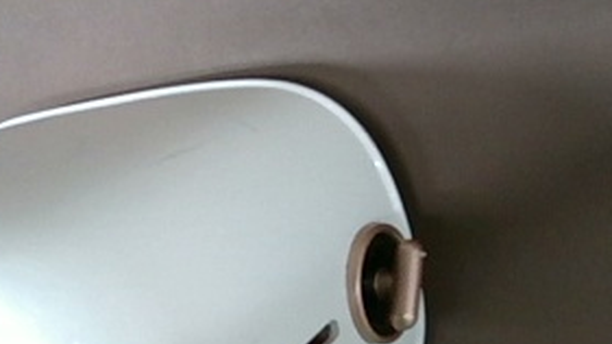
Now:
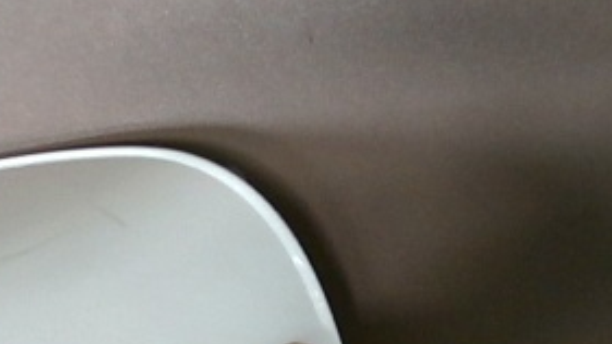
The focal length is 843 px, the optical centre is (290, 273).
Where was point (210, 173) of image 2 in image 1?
[310, 97]
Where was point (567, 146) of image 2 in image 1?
[580, 73]
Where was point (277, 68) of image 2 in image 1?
[361, 18]
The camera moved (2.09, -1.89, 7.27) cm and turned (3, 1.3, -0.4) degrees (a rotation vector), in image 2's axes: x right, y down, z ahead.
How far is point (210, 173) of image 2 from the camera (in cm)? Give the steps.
In image 1: (310, 97)
Lens distortion: small
Corrected for the turn = (310, 97) rotated by (-3, -1.3, 0.4) degrees = (292, 143)
Parallax in x = 292 - 210 = 82 px
Pixels from centre = 292 - 290 = 2 px
Depth = (focal length · move right - pixels from centre · move ahead) / parallax = (843 · 2.09 - 2 · 7.27) / 82 = (1761.87 - 14.54) / 82 = 1747.33 / 82 = 21.3 cm
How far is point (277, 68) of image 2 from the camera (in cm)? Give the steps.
In image 1: (361, 18)
Lens distortion: small
Corrected for the turn = (361, 18) rotated by (-3, -1.3, 0.4) degrees = (342, 66)
Parallax in x = 342 - 277 = 65 px
Pixels from centre = 342 - 290 = 52 px
Depth = (focal length · move right - pixels from centre · move ahead) / parallax = (843 · 2.09 - 52 · 7.27) / 65 = (1761.87 - 378.04) / 65 = 1383.83 / 65 = 21.3 cm
